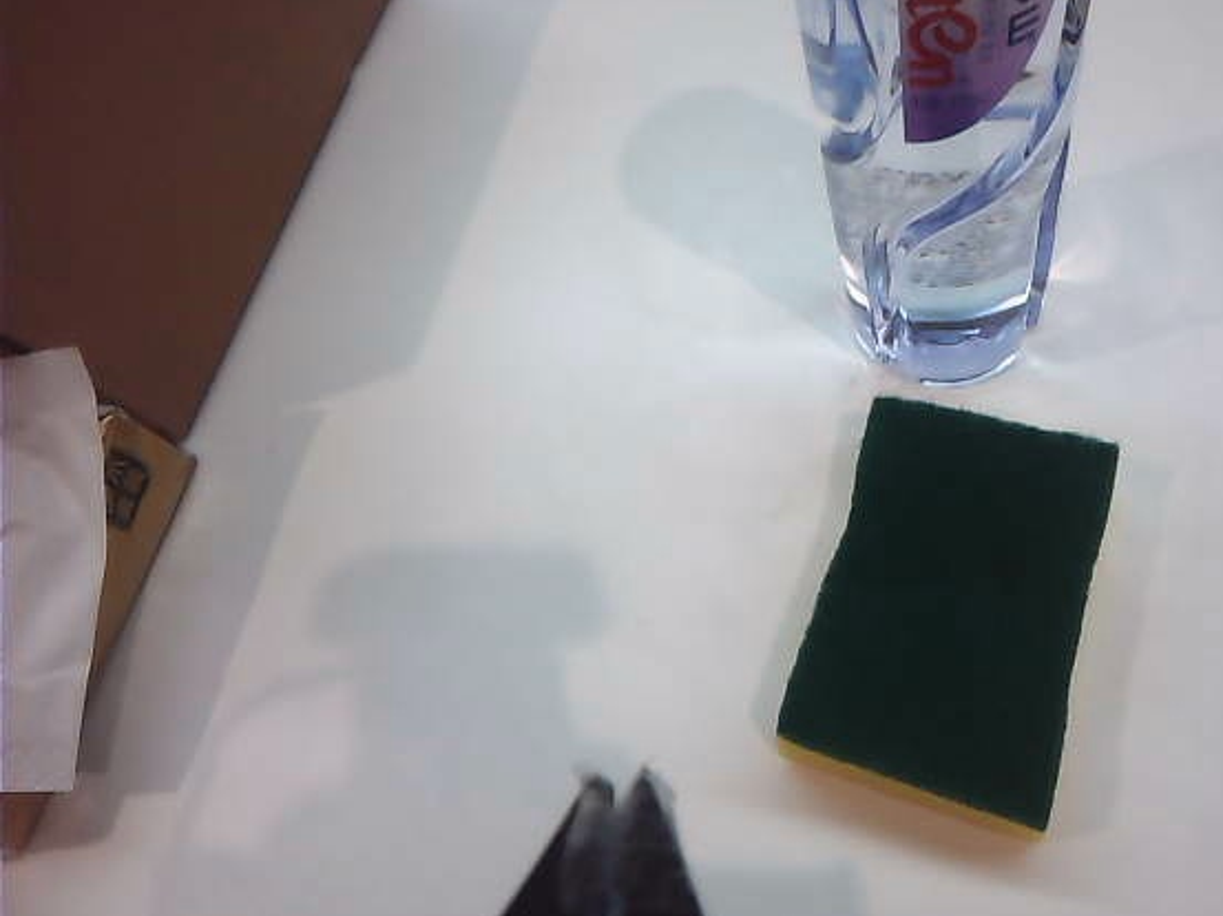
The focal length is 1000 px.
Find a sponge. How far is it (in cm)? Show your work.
Pixel: (932, 678)
Edges: (910, 785), (985, 417)
Span in pixels = sqrt((985 - 910)**2 + (785 - 417)**2) = 376 px
Physical span ~ 10.0 cm
Depth = focal length * physical span / span in pixels = 1000 * 10.0 / 376 = 26.6 cm
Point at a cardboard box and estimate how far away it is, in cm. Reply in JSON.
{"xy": [189, 12], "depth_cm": 34.8}
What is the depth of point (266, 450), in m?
0.362
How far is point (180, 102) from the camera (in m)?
0.349
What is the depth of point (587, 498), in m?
0.328
